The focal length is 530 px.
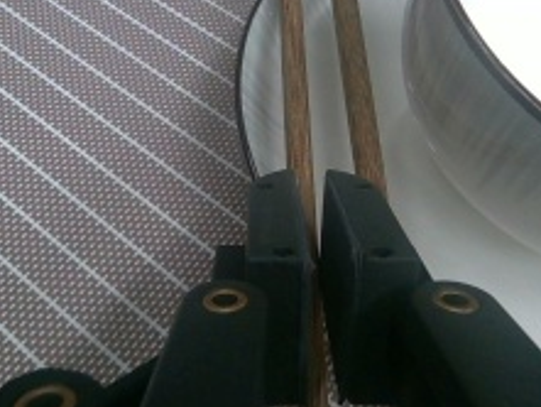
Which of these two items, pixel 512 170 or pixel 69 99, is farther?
pixel 69 99

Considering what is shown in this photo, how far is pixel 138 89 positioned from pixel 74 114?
0.072 ft

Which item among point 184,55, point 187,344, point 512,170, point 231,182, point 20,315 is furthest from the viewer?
point 184,55

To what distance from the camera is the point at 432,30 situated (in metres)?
0.11

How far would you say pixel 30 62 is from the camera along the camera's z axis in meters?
0.17

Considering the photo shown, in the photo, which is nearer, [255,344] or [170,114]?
[255,344]

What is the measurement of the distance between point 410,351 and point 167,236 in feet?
0.30

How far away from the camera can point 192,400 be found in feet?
0.18

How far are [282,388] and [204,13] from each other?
0.488ft

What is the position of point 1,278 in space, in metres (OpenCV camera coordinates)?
(-0.073, 0.020, 0.141)

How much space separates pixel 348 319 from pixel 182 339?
2.7 cm

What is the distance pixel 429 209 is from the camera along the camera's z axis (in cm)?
15.4

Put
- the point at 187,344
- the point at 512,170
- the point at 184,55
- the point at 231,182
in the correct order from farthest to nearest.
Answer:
the point at 184,55 → the point at 231,182 → the point at 512,170 → the point at 187,344

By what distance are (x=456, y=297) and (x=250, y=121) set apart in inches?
2.65

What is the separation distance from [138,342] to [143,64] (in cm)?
9.3

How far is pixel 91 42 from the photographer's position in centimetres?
18.1

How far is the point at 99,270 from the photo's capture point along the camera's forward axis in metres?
0.14

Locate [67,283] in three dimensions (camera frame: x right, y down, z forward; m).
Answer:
(-0.055, 0.022, 0.142)

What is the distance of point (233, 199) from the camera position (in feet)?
0.52

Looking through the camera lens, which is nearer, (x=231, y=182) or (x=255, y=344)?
(x=255, y=344)

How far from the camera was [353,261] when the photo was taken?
0.08 meters

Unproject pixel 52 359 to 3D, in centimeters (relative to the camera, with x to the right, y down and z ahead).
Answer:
(-5.5, 4.0, 13.3)

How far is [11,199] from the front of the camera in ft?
0.50
